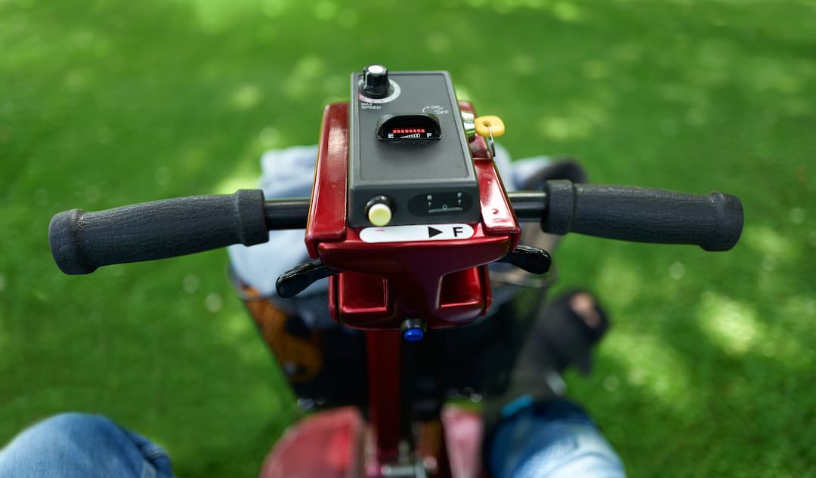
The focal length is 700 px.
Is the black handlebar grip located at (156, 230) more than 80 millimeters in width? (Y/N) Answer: N
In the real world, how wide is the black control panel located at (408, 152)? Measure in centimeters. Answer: The black control panel located at (408, 152) is roughly 7.2 centimeters across.
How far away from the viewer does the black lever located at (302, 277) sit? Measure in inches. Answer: The black lever located at (302, 277) appears at a camera distance of 17.2 inches.
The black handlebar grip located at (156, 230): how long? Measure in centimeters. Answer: The estimate for the length of the black handlebar grip located at (156, 230) is 13.9 centimeters.
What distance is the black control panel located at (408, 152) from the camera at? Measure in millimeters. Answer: Measured from the camera, the black control panel located at (408, 152) is 426 millimeters away.
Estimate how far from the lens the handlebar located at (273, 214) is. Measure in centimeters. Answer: The camera is separated from the handlebar located at (273, 214) by 46.6 centimeters.
